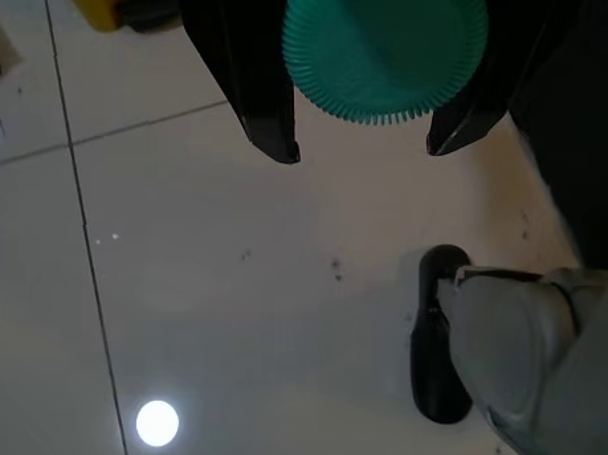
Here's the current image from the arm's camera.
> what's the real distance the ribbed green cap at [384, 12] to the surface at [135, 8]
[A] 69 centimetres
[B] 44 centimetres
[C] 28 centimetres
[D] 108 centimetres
[A]
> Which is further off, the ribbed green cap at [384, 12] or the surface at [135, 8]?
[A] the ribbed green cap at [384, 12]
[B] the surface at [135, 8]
[B]
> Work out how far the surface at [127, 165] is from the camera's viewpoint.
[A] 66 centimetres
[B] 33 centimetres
[A]
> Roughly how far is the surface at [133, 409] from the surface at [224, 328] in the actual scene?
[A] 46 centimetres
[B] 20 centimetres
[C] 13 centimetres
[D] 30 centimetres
[C]
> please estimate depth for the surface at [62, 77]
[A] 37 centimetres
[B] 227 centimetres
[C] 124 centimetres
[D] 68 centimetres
[D]
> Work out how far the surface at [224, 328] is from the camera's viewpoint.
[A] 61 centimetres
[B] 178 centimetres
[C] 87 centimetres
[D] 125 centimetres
[A]
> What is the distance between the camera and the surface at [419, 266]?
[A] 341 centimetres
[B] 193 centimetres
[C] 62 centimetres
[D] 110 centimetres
[C]
